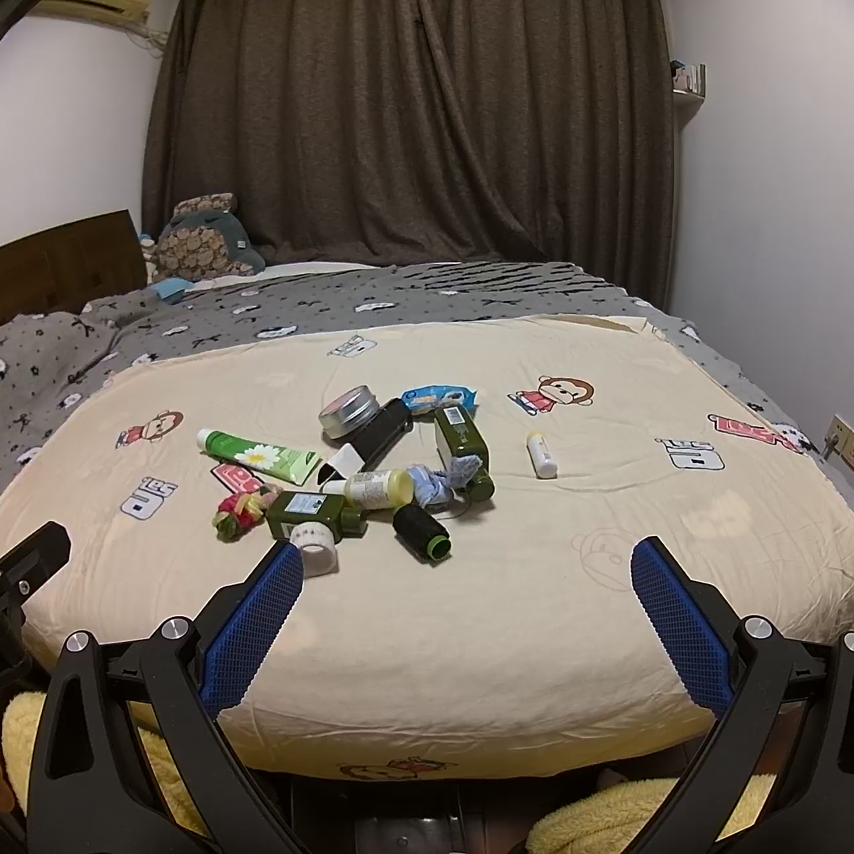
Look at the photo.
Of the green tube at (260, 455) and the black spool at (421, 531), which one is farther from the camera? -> Farther: the green tube
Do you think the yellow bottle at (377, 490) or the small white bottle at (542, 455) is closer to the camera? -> I'd say the yellow bottle.
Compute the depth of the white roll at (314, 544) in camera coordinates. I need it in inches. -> 10.2 inches or so.
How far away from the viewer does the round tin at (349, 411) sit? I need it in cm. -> It's 40.4 centimetres away.
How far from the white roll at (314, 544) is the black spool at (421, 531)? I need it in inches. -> Somewhere around 3.0 inches.
